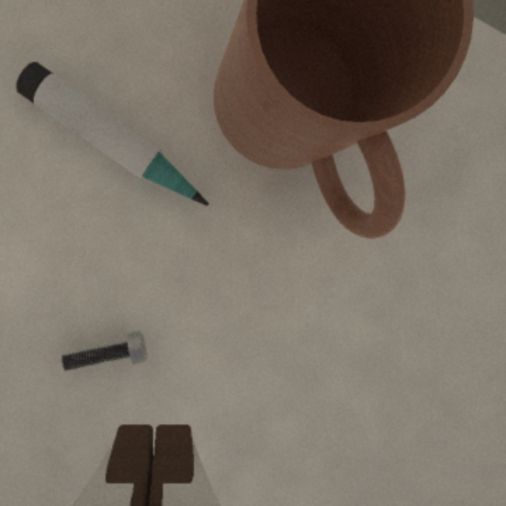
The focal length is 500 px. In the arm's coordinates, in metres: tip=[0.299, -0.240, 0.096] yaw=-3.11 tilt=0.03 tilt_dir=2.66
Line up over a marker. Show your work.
Marker: at (101, 130)
Spot straight below the gripper: (157, 344)
Error right in the image ≈ -0.025 m
Error up in the image ≈ 0.101 m
Image right, in the arm's axes = (cos(yaw), sin(yaw)) = (cos(-3.11), sin(-3.11)) = (-1.000, -0.032)
Image up, in the arm's axes = (-sin(yaw), cos(yaw)) = (0.032, -1.000)
Move = error right × image right + error up × image up = -0.025 × (-1.000, -0.032) + 0.101 × (0.032, -1.000) = (0.028, -0.100) m
New position = tip + move = (0.299, -0.240) + (0.028, -0.100) = (0.327, -0.340) m
Length of the move = √(0.028² + (-0.100)²) = 0.104 m
Lined up already (within 0.02 m)? 0.104 ≥ 0.02, so no
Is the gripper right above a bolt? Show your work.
Bolt: at (108, 353)
Spot straight below the gripper: (157, 344)
Error right in the image ≈ -0.023 m
Error up in the image ≈ -0.001 m
Image right, in the arm's axes = (cos(yaw), sin(yaw)) = (cos(-3.11), sin(-3.11)) = (-1.000, -0.032)
Image up, in the arm's axes = (-sin(yaw), cos(yaw)) = (0.032, -1.000)
Move = error right × image right + error up × image up = -0.023 × (-1.000, -0.032) + (-0.001) × (0.032, -1.000) = (0.023, 0.002) m
New position = tip + move = (0.299, -0.240) + (0.023, 0.002) = (0.322, -0.238) m
Length of the move = √(0.023² + 0.002²) = 0.023 m
Lined up (within 0.02 m)? 0.023 ≥ 0.02, so no
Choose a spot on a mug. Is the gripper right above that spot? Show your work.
Mug: at (342, 83)
Spot straight below the gripper: (157, 344)
Error right in the image ≈ 0.088 m
Error up in the image ≈ 0.126 m
Image right, in the arm's axes = (cos(yaw), sin(yaw)) = (cos(-3.11), sin(-3.11)) = (-1.000, -0.032)
Image up, in the arm's axes = (-sin(yaw), cos(yaw)) = (0.032, -1.000)
Move = error right × image right + error up × image up = 0.088 × (-1.000, -0.032) + 0.126 × (0.032, -1.000) = (-0.084, -0.129) m
New position = tip + move = (0.299, -0.240) + (-0.084, -0.129) = (0.215, -0.369) m
Length of the move = √((-0.084)² + (-0.129)²) = 0.154 m
Lined up (within 0.02 m)? 0.154 ≥ 0.02, so no
